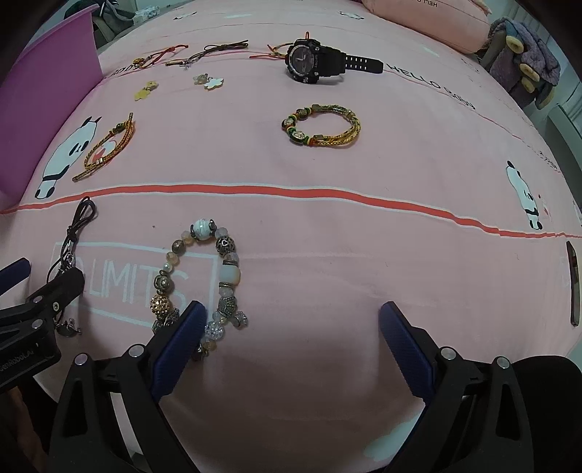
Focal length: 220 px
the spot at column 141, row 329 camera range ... 98 mm.
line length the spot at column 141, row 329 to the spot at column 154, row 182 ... 95 mm.
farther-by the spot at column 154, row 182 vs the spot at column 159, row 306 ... 25 mm.
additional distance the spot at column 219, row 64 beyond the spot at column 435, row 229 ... 63 mm.
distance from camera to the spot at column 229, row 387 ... 95 mm.
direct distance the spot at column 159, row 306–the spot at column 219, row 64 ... 275 mm.
